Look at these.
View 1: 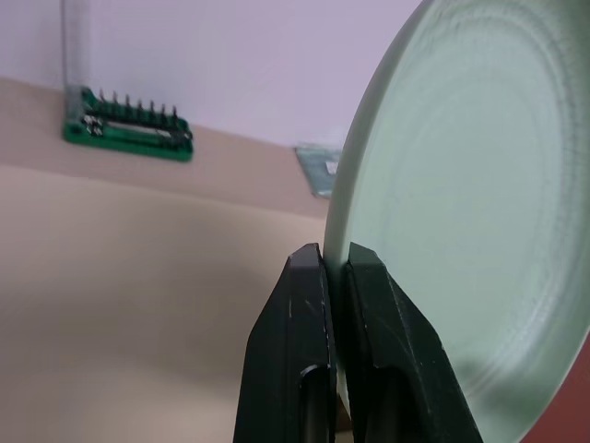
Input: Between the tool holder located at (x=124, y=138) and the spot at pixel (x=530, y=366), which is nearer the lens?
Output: Going with the spot at pixel (x=530, y=366).
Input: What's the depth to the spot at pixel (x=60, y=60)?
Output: I'd say 479 millimetres.
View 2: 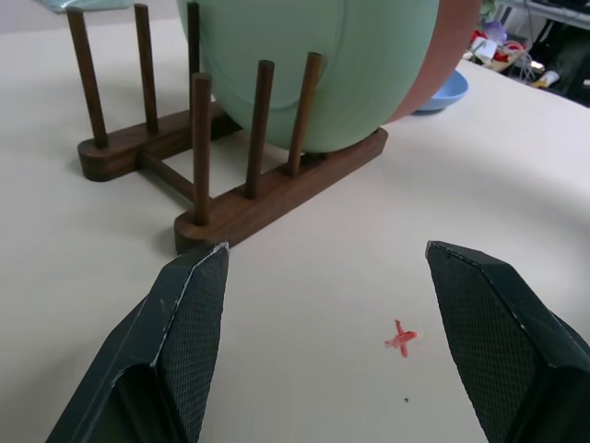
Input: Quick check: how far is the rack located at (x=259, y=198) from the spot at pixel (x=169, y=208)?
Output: approx 59 millimetres
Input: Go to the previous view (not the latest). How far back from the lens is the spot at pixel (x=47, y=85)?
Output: That's 495 millimetres.
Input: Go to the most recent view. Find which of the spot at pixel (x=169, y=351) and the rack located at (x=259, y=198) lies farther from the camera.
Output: It's the rack located at (x=259, y=198).
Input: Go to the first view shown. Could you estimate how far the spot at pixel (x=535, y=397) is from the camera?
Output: 181 millimetres or so.
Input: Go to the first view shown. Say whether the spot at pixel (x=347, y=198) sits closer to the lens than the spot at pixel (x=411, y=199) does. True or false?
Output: True.
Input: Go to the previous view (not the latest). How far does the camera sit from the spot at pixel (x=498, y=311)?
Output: 177 millimetres or so.
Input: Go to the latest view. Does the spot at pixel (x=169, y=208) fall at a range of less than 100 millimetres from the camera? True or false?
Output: False.
